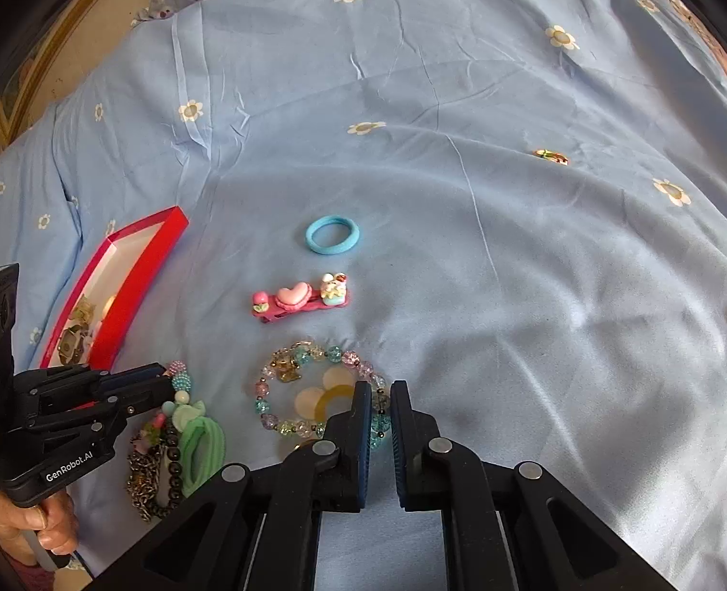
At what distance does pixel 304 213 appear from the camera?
230 mm

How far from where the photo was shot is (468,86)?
28.6 centimetres

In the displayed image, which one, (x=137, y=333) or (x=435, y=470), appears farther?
(x=137, y=333)

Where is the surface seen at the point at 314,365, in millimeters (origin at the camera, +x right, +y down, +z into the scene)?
(-24, 35, 143)

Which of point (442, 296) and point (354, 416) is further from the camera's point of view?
point (442, 296)

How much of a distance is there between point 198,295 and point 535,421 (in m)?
0.242

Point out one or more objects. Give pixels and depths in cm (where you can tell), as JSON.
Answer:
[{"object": "blue hair tie", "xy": [333, 234]}, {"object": "crystal bead bracelet", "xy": [299, 356]}, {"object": "pink charm clip", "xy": [299, 298], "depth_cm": 16.4}]

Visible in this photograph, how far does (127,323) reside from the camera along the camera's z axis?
213mm

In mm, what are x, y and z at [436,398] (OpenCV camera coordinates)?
(30, 43, 115)

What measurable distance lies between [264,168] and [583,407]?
0.354 m

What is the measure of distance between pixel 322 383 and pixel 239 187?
265 mm

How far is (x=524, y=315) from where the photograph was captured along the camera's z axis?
0.125m

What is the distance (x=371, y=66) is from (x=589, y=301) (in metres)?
0.402

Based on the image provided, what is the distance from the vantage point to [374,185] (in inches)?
8.33

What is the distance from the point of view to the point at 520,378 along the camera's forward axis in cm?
10.7

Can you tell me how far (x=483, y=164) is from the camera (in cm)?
19.5

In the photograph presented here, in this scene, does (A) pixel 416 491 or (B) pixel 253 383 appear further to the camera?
(B) pixel 253 383

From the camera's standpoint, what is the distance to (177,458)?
105 mm
